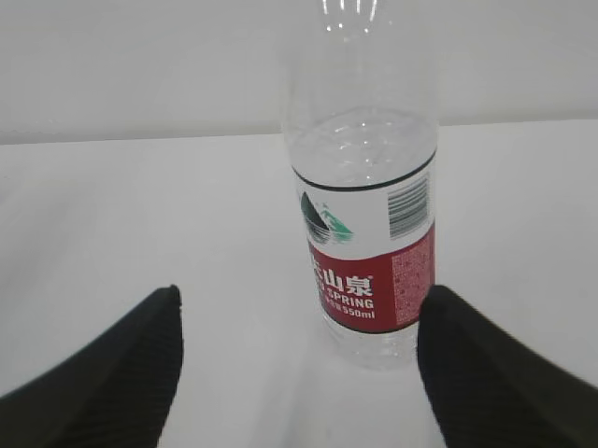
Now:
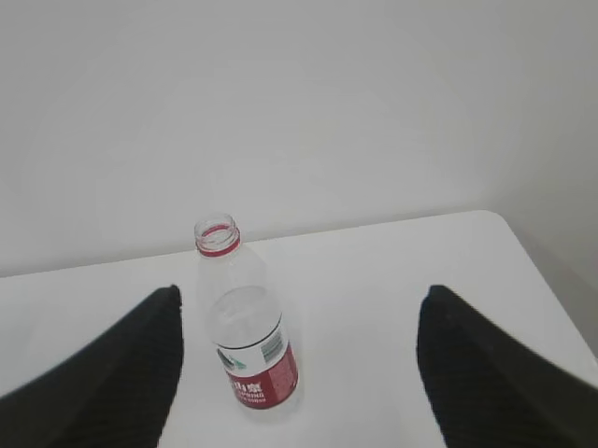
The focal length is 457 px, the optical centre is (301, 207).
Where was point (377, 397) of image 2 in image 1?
[576, 363]
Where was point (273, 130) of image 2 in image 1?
out of view
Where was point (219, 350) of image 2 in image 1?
[305, 195]
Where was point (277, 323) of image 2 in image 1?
[429, 159]
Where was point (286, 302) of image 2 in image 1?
hidden
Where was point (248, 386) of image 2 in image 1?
[347, 282]
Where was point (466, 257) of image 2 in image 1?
out of view
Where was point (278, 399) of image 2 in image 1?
[397, 320]
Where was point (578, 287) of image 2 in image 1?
out of view
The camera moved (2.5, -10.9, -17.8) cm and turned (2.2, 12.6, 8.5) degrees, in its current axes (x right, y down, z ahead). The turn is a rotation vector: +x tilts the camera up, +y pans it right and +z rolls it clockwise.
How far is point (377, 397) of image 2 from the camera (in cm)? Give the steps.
In image 1: (576, 363)
Lens distortion: small
Without the rotation = (576, 363) rotated by (-2.2, -12.6, -8.5) degrees = (474, 334)
Disparity in x = 474 - 377 = 97 px
Pixels from centre = 474 - 301 = 173 px
Depth = (focal length × move right - pixels from centre × move ahead) / disparity = (457 × 2.5 - 173 × (-17.8)) / 97 = (1142.5 - (-3079.4)) / 97 = 4221.9 / 97 = 43.5 cm
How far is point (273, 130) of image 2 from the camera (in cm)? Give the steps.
In image 1: out of view, so can't triangulate
Depth ≈ 56.0 cm
